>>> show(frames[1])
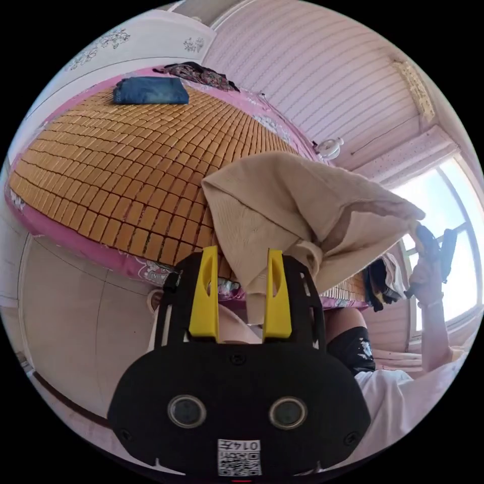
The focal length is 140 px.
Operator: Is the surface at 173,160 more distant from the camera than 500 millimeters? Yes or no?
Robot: no
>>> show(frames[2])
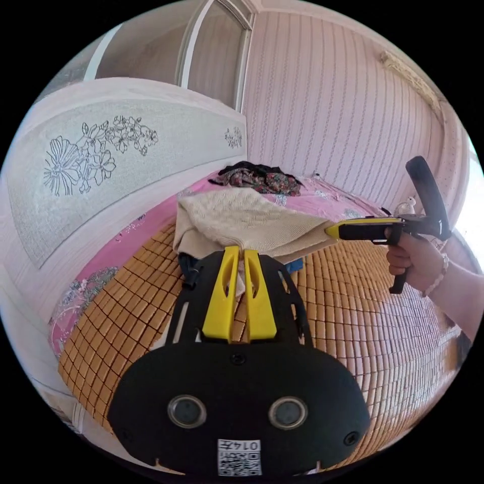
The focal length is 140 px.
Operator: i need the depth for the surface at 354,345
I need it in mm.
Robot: about 205 millimeters
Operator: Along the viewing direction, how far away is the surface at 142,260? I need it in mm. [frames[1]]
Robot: about 173 millimeters
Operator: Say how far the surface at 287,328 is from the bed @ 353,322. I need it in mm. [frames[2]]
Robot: about 328 millimeters
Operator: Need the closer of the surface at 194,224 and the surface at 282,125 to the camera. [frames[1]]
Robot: the surface at 194,224
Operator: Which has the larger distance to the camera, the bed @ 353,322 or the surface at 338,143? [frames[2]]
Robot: the surface at 338,143
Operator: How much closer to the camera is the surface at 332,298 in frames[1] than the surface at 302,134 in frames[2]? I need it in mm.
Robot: 772 millimeters
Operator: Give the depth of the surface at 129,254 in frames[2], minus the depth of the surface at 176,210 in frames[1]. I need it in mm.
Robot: 99 millimeters
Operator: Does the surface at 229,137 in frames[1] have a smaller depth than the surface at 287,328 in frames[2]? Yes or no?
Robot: no
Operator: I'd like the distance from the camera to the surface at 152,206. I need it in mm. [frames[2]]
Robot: about 507 millimeters
